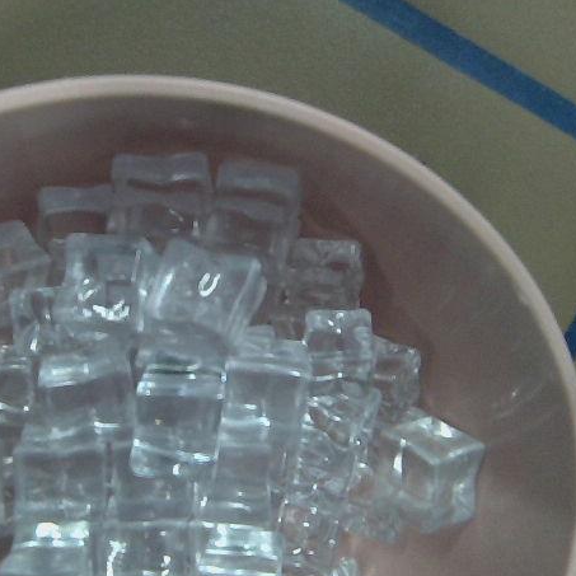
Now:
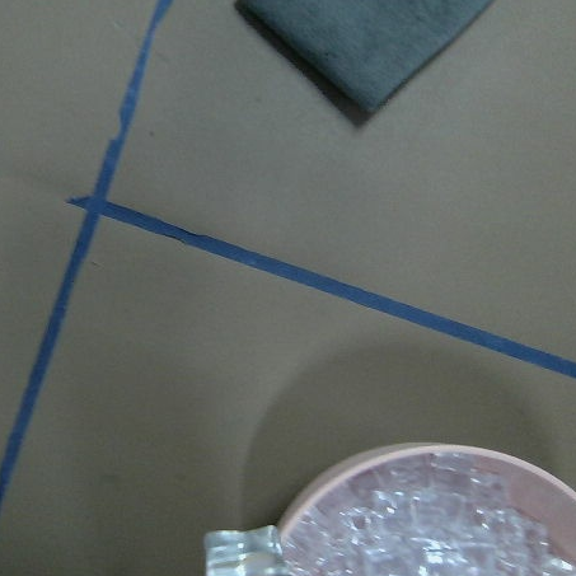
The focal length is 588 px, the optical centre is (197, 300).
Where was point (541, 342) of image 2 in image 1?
[482, 28]
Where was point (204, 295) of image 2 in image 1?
out of view
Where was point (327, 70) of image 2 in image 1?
out of view
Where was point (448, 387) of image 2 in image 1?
[295, 92]
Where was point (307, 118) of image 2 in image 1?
out of view
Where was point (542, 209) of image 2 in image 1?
out of view
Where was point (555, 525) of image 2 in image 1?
[438, 350]
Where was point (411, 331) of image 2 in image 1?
out of view
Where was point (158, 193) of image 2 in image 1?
out of view
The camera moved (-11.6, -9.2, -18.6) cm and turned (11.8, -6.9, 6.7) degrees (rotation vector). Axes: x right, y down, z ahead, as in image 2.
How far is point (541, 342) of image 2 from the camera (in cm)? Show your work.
Same point in image 1: (482, 28)
Lens distortion: small
Corrected for the turn = (482, 28) rotated by (-11.8, 6.9, -6.7) degrees = (521, 118)
Shift in y = 118 - 342 = -224 px
Pixels from centre = 118 - 300 = -182 px
Depth = (focal length · move down - pixels from centre · move ahead) / shift = (588 · (-9.2) - (-182) · (-18.6)) / (-224) = (-5409.6 - 3385.2) / (-224) = -8794.8 / (-224) = 39.3 cm
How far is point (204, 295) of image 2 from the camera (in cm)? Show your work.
Same point in image 1: out of view, so can't triangulate
Depth ≈ 39.7 cm
